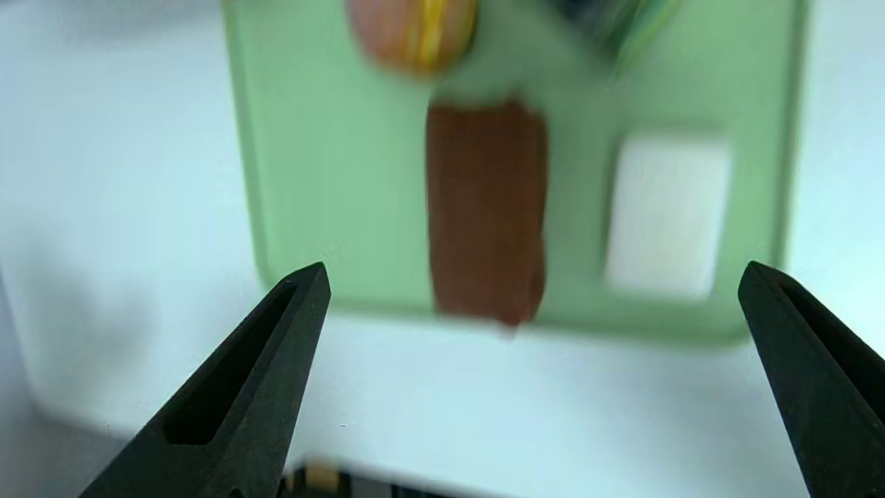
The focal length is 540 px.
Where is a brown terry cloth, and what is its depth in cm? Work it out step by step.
Pixel: (486, 142)
Edges: (486, 107), (486, 317)
Span in pixels = 317 - 107 = 210 px
True span ≈ 11.9 cm
Depth = focal length · true span / span in pixels = 540 · 11.9 / 210 = 30.6 cm
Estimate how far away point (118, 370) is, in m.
0.574
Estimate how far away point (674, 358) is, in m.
0.334
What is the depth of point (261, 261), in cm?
45.2
